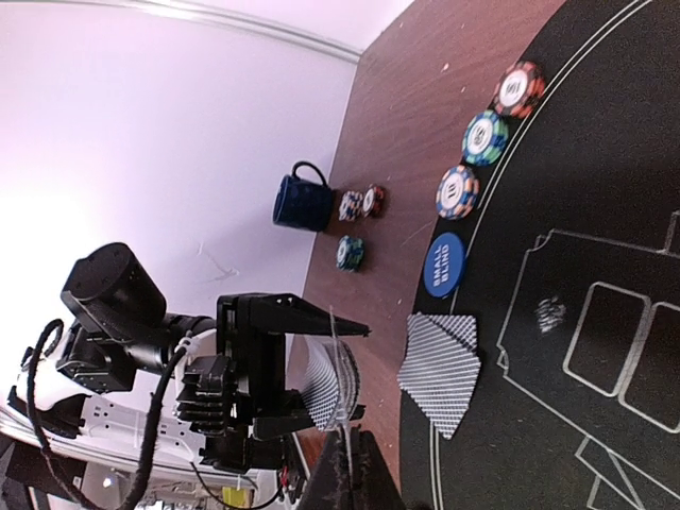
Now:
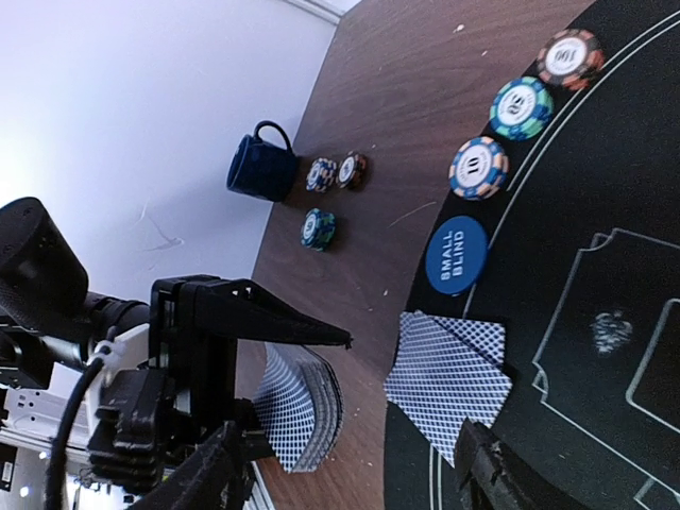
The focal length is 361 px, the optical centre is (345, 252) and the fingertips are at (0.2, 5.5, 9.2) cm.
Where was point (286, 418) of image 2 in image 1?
[320, 394]
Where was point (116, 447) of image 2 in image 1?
[198, 395]
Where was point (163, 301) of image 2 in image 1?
[226, 310]
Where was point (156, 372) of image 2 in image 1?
[223, 357]
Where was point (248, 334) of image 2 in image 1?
[290, 329]
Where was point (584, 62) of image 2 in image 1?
[526, 92]
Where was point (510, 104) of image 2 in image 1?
[475, 136]
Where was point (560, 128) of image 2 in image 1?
[513, 151]
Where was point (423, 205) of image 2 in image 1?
[423, 226]
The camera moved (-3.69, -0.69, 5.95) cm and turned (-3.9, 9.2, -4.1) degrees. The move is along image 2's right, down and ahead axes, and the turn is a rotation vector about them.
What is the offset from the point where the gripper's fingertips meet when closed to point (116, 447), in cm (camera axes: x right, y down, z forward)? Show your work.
Same point in image 1: (198, 395)
Lens distortion: too large to triangulate
Depth by eye ≈ 8.6 cm
Right of the camera ≈ -7.2 cm
Down from the camera ≈ 6.1 cm
From the fingertips = (right, down, depth) - fingertips = (-7.2, 6.1, 8.6) - (0.2, 5.5, 9.2) = (-7.4, 0.6, -0.6) cm
Between the fingers? no
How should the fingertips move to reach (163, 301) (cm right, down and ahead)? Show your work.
Same point in image 1: (226, 310)
Lens distortion: large, but it mostly cancels out here
Without the rotation = (226, 310) rotated by (3.9, -9.2, 4.1) degrees = (156, 277)
Parallax in y = 277 - 301 = -24 px
Pixels from centre = 277 - 252 = 25 px
Depth = (focal length · move down - pixels from centre · move ahead) / parallax = (361 · (-0.69) - 25 · 5.95) / (-24) = (-249.09 - 148.75) / (-24) = -397.84 / (-24) = 16.6 cm
Right of the camera ≈ -9.2 cm
Down from the camera ≈ 2.5 cm
From the fingertips = (right, down, depth) - fingertips = (-9.2, 2.5, 16.6) - (0.2, 5.5, 9.2) = (-9.4, -3.0, 7.4) cm
Between the fingers? no
